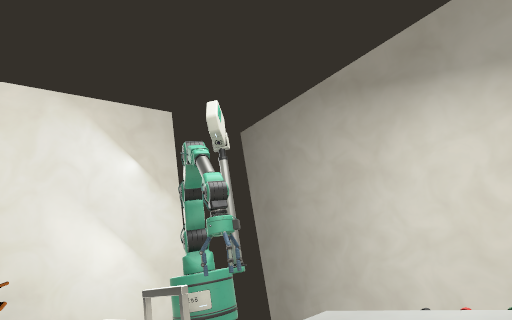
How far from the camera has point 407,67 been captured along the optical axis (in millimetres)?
3459

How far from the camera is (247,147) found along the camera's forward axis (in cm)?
535.9

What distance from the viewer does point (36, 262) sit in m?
2.782

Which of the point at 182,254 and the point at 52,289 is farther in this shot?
the point at 182,254

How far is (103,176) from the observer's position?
11.087ft

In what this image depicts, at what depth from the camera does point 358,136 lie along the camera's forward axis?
12.597ft

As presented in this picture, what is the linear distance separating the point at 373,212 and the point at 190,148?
8.900 feet

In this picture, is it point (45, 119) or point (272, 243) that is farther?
point (272, 243)

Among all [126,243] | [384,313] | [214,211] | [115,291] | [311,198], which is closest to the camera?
[384,313]

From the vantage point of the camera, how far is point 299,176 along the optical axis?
176.32 inches

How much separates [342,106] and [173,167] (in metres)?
2.199

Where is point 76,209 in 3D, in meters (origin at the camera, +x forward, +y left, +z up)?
(3.115, 1.710, -0.472)

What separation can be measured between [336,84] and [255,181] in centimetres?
194.3

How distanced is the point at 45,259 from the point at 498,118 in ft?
13.476

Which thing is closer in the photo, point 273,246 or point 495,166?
point 495,166

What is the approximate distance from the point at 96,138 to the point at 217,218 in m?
2.807

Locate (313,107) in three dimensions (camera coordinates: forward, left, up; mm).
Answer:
(4377, -770, 703)

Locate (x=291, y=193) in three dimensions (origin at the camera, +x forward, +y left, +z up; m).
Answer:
(4.567, -0.496, -0.468)

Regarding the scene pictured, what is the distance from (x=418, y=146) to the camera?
331.9 centimetres

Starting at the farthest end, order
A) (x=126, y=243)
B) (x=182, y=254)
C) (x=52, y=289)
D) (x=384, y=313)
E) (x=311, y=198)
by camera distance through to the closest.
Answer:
(x=311, y=198) > (x=182, y=254) > (x=126, y=243) > (x=52, y=289) > (x=384, y=313)

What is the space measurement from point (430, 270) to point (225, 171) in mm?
2423

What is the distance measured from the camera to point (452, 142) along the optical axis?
10.129ft

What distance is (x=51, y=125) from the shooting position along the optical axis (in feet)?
10.550
